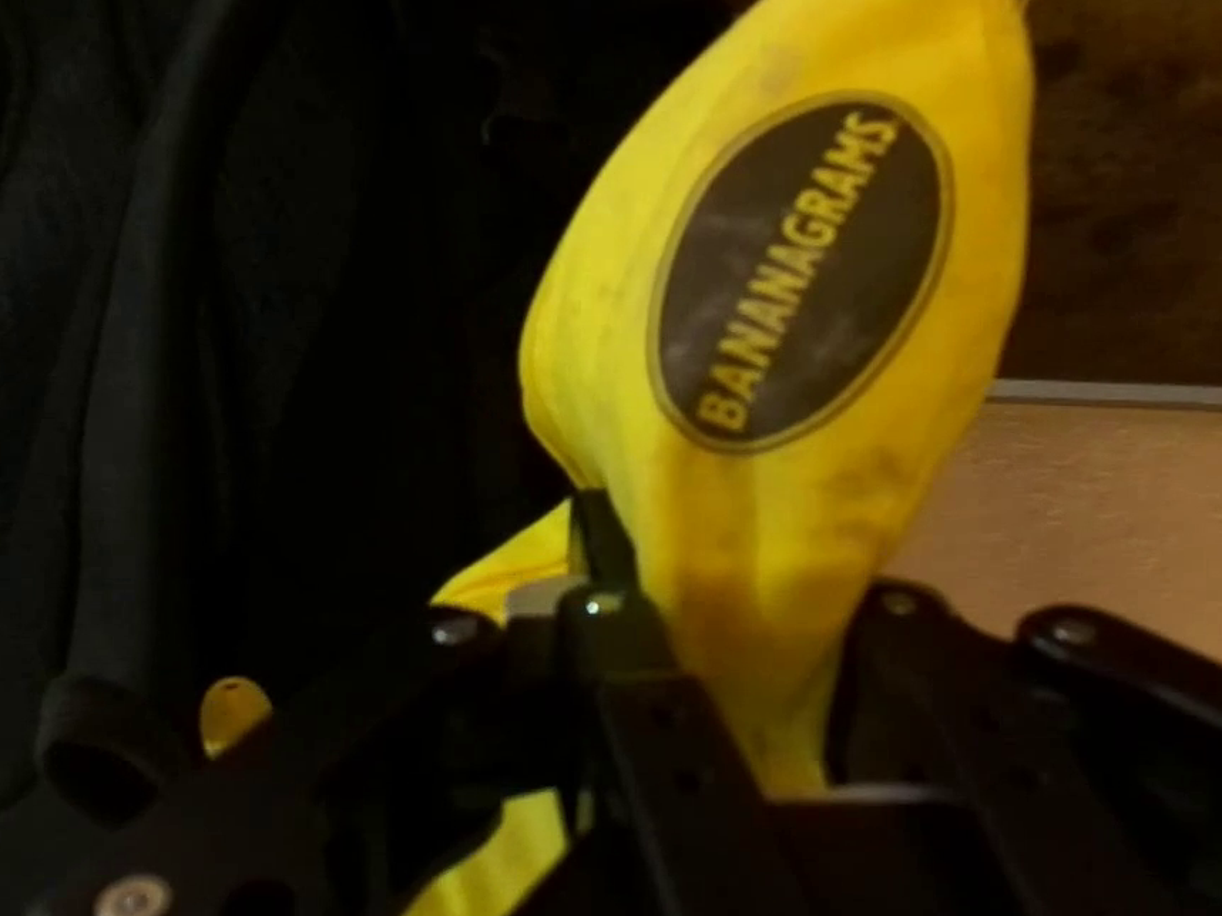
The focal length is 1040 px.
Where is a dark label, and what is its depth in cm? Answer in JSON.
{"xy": [806, 252], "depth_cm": 11.7}
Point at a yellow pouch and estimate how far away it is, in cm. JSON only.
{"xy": [768, 321], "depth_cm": 11.9}
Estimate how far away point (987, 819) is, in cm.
8.5
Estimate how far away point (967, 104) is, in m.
0.12
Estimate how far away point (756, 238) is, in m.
0.12
